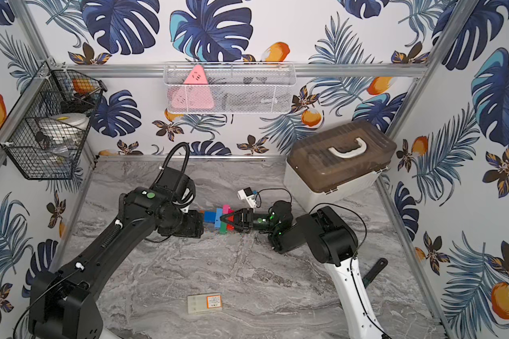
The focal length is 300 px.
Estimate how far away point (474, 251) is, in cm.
78.8
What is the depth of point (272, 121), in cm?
114.1
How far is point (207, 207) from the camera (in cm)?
110.0
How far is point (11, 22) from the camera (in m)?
0.80
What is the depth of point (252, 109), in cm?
93.0
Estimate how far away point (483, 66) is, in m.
0.77
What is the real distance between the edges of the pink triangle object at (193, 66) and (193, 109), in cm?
12.7
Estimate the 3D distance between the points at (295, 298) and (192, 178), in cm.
57.5
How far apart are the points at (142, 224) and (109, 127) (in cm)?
76.0
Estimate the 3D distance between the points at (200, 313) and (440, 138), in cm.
89.4
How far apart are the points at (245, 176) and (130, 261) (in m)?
0.54
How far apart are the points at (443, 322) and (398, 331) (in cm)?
17.2
